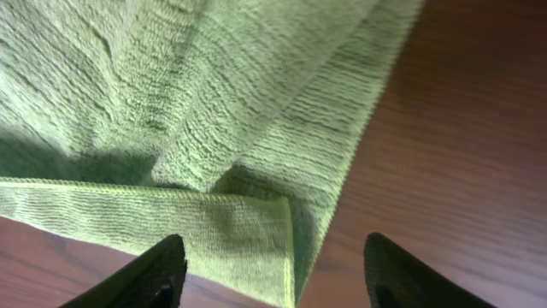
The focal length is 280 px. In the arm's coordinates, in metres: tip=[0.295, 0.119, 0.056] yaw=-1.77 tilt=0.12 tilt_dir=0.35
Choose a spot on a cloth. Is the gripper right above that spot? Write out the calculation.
Cloth: pixel (186, 106)
Where the gripper would land: (278, 175)
Offset right in the image ~ -0.049 m
Offset up in the image ~ 0.040 m
Image right, in the arm's axes = (cos(yaw), sin(yaw)) = (cos(-1.77), sin(-1.77)) = (-0.198, -0.980)
Image up, in the arm's axes = (-sin(yaw), cos(yaw)) = (0.980, -0.198)
Move = offset right * image right + offset up * image up = -0.049 * (-0.198, -0.980) + 0.040 * (0.980, -0.198) = (0.049, 0.040) m
Target = tip + move = (0.295, 0.119) + (0.049, 0.040) = (0.344, 0.159) m
Distance to move = sqrt(0.049**2 + 0.040**2) = 0.063 m
Lined up (within 0.02 m)? 0.063 >= 0.02, so no
